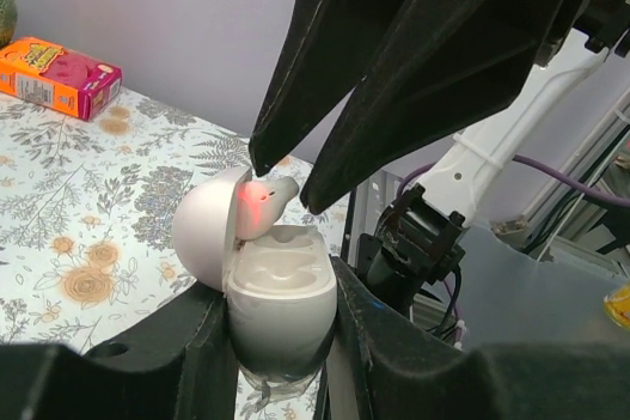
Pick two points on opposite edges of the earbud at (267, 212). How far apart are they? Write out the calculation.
Actual span ≈ 1.4 cm
Edges: (267, 181), (267, 231)
Span in the image = 231 - 181 = 50 px
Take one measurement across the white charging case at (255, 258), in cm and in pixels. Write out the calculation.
Actual span ≈ 4.9 cm
Edges: (215, 178), (312, 372)
Span in the image = √((312 - 215)² + (372 - 178)²) = 217 px
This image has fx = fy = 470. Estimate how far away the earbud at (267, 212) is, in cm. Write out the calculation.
Depth = focal length × actual span / span in the image = 470 × 1.4 / 50 = 13.2 cm
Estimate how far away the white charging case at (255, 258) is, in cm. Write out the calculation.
Depth = focal length × actual span / span in the image = 470 × 4.9 / 217 = 10.6 cm
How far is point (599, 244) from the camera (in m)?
1.747
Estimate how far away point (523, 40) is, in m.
0.131
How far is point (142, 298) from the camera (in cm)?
44.5
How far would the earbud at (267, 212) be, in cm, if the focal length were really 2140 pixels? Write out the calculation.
Depth = focal length × actual span / span in the image = 2140 × 1.4 / 50 = 59.9 cm
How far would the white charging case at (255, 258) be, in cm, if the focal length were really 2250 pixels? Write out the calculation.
Depth = focal length × actual span / span in the image = 2250 × 4.9 / 217 = 50.8 cm
